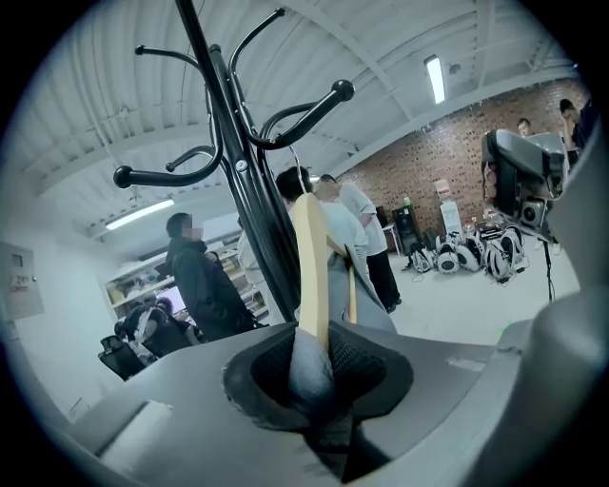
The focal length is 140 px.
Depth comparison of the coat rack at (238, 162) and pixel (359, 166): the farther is pixel (359, 166).
